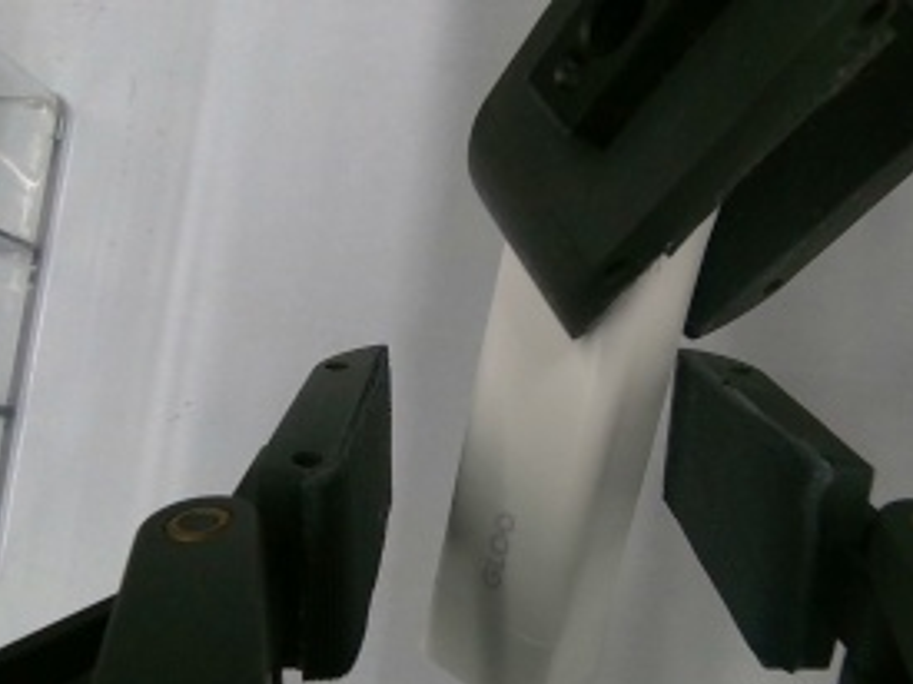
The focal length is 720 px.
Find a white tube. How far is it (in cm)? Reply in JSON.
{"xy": [569, 393], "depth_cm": 8.2}
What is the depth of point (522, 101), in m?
0.070
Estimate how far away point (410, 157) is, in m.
0.171
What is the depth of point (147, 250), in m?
0.178
